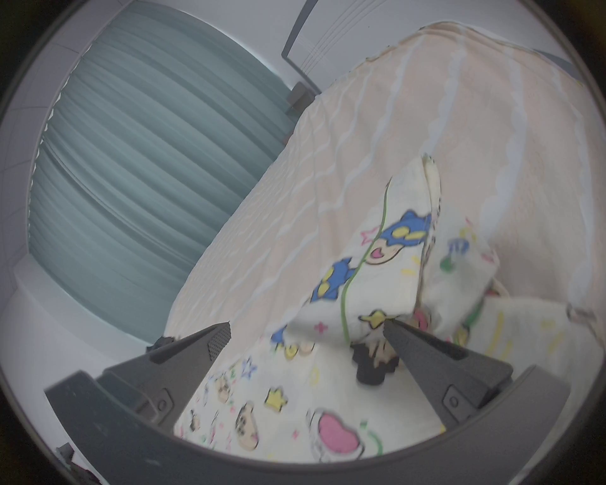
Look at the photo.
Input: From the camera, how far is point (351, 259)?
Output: About 12.0 cm
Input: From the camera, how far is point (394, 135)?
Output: About 15.5 cm
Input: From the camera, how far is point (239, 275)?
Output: About 31.9 cm
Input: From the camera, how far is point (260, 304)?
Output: About 20.9 cm
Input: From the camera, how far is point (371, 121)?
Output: About 18.9 cm
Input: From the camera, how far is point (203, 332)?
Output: About 6.7 cm
